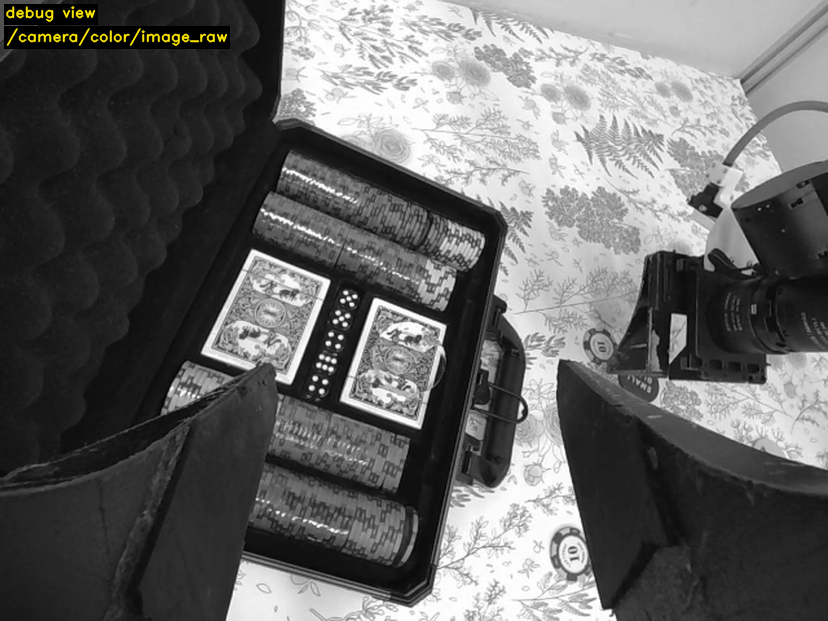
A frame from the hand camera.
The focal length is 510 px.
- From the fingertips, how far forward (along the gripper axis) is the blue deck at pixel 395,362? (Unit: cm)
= 14.3
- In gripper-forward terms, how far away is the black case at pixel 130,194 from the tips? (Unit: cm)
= 13.1
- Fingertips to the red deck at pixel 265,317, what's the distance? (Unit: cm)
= 24.9
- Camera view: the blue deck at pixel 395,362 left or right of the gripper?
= left
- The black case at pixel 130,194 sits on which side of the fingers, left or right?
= left
